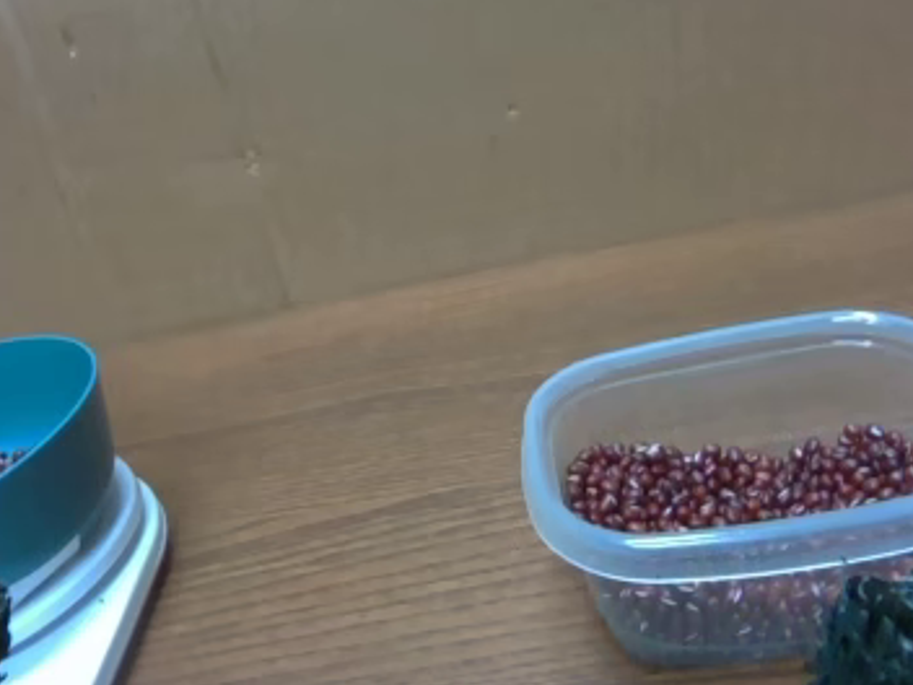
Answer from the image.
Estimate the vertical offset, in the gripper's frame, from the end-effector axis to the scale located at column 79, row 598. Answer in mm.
It's 185 millimeters down in the gripper's frame.
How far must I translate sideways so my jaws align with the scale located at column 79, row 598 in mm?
From here, 145 millimeters left.
